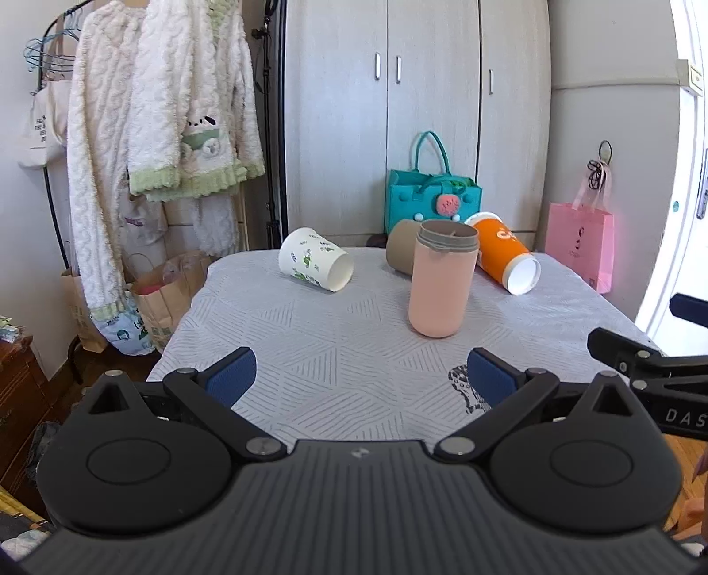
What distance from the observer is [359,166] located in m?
1.082

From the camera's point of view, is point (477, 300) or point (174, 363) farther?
point (477, 300)

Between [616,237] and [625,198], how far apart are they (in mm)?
131

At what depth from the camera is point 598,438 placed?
0.050m

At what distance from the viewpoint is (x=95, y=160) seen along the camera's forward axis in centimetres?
64.0

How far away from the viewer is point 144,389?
8.2cm

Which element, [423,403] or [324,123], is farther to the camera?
[324,123]

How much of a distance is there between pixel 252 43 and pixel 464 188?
103.9 centimetres

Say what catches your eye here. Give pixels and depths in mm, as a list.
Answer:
- pink cup [440, 285]: 308 mm
- tan cup [399, 252]: 448 mm
- pink paper bag [580, 243]: 925 mm
- orange cup [505, 258]: 424 mm
- teal bag [432, 199]: 952 mm

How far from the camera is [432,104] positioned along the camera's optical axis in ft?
3.344

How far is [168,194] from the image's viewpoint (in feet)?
2.237

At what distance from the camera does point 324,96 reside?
3.169 feet

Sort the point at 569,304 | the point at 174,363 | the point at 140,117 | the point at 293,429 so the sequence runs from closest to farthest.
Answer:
1. the point at 293,429
2. the point at 174,363
3. the point at 569,304
4. the point at 140,117

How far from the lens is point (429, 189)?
0.943 m

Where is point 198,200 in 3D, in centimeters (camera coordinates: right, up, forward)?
(-53.1, 23.7, 99.3)

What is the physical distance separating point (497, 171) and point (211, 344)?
118.2 centimetres

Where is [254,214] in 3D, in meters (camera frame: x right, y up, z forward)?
(-0.424, 0.235, 1.305)

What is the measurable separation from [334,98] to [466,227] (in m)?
0.853
